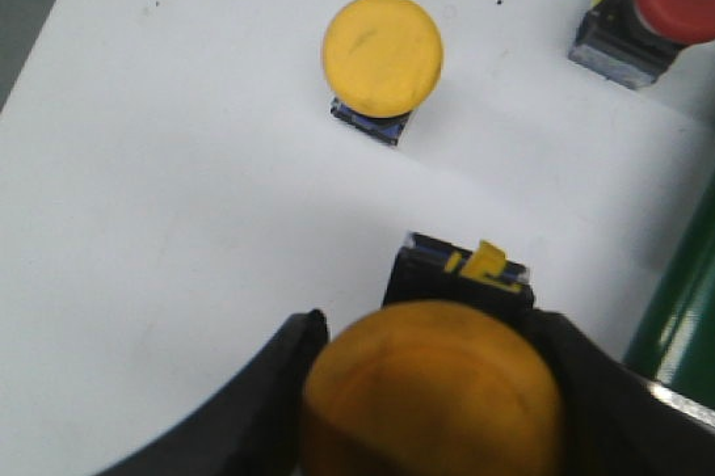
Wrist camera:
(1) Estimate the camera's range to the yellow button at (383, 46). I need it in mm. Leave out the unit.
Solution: 201
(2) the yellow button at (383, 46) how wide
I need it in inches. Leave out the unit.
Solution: 1.5
